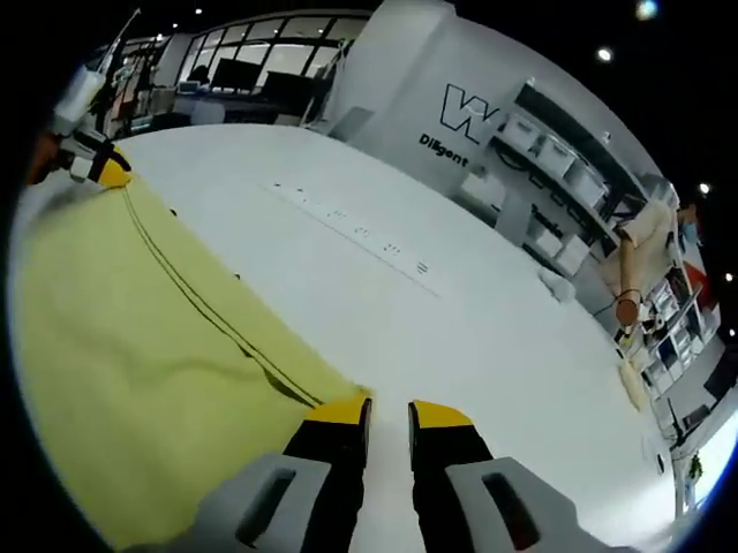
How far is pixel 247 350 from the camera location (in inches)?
4.41

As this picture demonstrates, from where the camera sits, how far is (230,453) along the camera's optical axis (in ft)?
0.23

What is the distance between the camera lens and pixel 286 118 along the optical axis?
1762mm

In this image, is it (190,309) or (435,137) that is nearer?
(190,309)

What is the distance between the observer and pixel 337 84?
1.70 m

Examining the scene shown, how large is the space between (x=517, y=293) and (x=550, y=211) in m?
2.25

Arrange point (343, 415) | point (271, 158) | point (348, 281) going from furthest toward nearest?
point (271, 158)
point (348, 281)
point (343, 415)

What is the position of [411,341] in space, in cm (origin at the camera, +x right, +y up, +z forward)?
(2.3, -4.4, 19.3)

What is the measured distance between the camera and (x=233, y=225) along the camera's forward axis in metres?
0.20

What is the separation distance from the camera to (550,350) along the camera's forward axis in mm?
302

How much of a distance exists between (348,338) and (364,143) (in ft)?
8.44

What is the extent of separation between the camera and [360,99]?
1.76m

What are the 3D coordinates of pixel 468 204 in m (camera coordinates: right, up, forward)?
(0.656, 0.636, 1.697)

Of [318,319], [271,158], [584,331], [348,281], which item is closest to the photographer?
[318,319]

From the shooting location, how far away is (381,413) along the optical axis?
13.4 centimetres

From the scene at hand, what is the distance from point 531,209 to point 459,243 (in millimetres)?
1489

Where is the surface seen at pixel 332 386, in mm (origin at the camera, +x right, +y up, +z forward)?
(-27, -54, 123)

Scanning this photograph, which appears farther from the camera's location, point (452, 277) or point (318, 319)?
point (452, 277)

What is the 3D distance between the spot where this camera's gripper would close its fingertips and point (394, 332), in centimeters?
6.8

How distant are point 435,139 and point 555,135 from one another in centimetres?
123.8

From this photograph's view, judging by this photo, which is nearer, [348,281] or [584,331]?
[348,281]

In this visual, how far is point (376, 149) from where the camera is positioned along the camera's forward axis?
7.303ft

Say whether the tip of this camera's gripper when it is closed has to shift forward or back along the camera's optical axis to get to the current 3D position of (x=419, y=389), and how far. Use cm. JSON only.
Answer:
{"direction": "forward", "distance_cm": 3.2}

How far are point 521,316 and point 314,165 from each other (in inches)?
18.55

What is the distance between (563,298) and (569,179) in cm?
150.8

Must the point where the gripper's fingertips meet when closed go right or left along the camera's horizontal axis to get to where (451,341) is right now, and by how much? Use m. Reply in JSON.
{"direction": "right", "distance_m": 0.052}

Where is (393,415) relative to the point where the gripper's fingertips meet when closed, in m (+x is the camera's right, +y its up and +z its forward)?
(-0.004, -0.024, 0.009)
